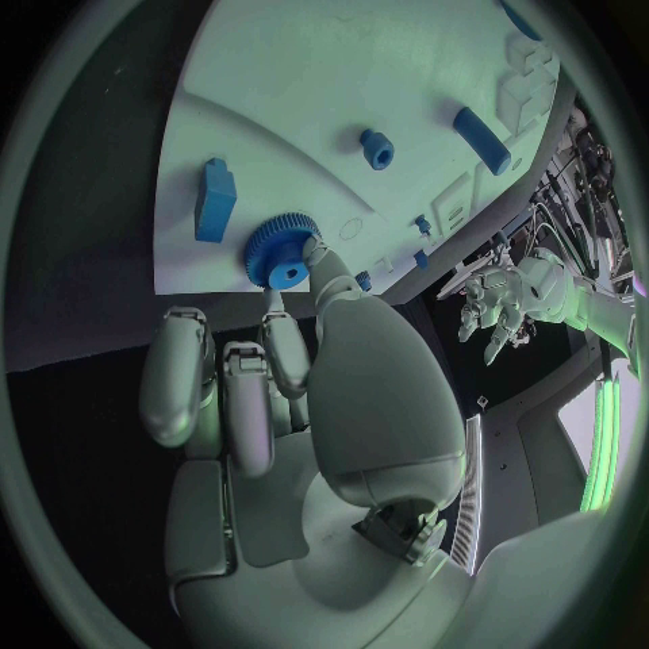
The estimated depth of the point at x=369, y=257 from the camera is 21.8 cm.
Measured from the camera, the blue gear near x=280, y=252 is 11.8 cm away.
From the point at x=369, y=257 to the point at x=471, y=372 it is 305.7 cm.
